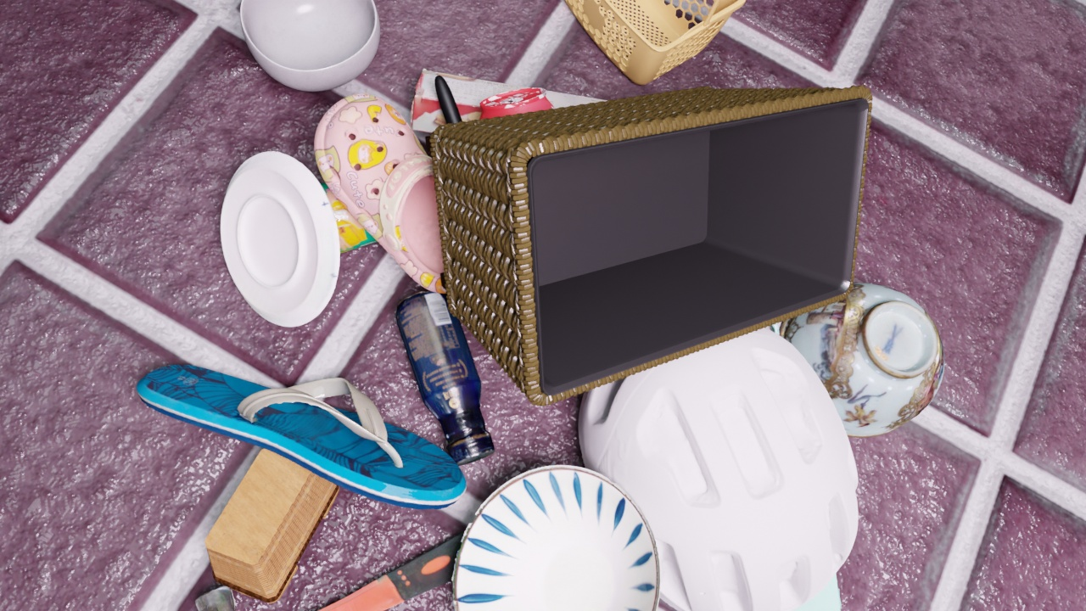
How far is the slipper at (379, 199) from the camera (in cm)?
67.7
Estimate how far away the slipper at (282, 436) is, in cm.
66.0
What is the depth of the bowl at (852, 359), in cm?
75.3
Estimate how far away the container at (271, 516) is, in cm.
64.1
